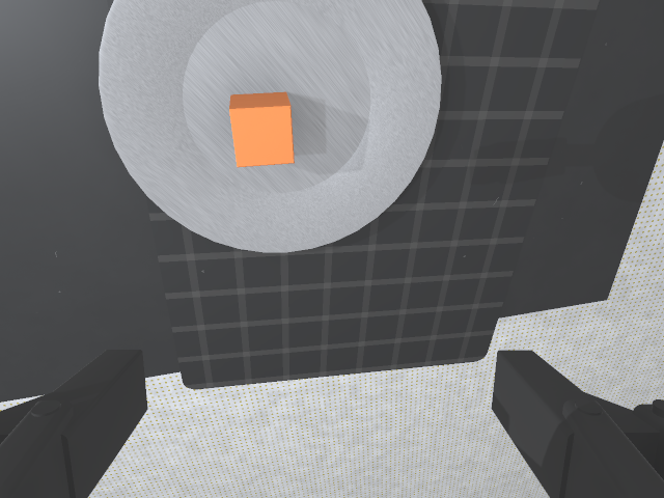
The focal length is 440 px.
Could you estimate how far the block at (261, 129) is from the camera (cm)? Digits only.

30.3

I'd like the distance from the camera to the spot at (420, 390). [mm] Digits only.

2003

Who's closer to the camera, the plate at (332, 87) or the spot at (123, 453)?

plate at (332, 87)

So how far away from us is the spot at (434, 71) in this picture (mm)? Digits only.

330

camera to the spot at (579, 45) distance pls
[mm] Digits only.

354

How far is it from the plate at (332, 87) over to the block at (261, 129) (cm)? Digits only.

7.1

